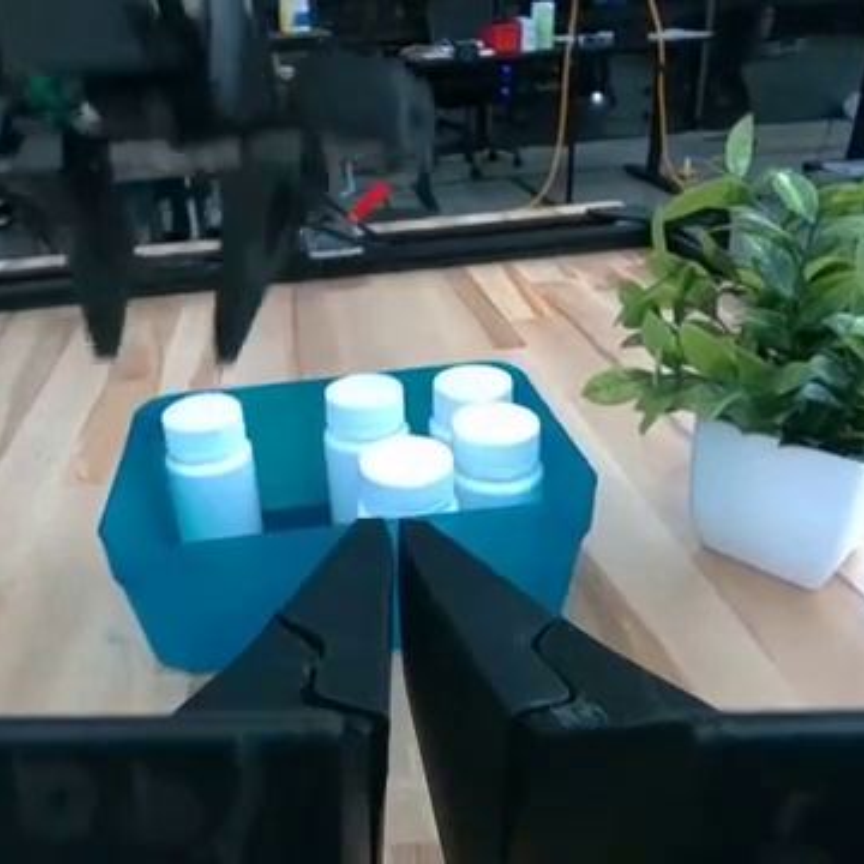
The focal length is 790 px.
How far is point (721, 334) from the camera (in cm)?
28.3
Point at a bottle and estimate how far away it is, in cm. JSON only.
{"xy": [212, 476], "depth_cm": 34.9}
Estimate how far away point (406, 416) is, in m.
0.40
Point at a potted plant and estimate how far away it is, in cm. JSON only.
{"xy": [822, 363], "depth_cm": 26.6}
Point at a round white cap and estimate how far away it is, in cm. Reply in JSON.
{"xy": [495, 428], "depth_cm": 31.9}
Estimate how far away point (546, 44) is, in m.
4.02
